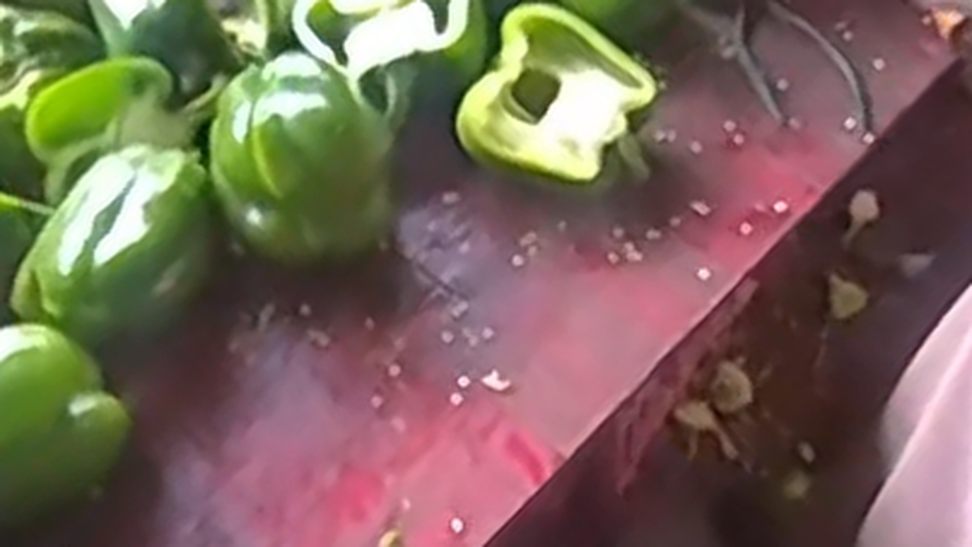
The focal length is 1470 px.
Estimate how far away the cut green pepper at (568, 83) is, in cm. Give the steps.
Edges: (479, 78), (640, 164)
Actual span ≈ 9.1 cm
Span in the image = sqrt((640 - 479)^2 + (164 - 78)^2) = 183 px
Distance = focal length * actual span / span in the image = 1470 * 9.1 / 183 = 73.1 cm
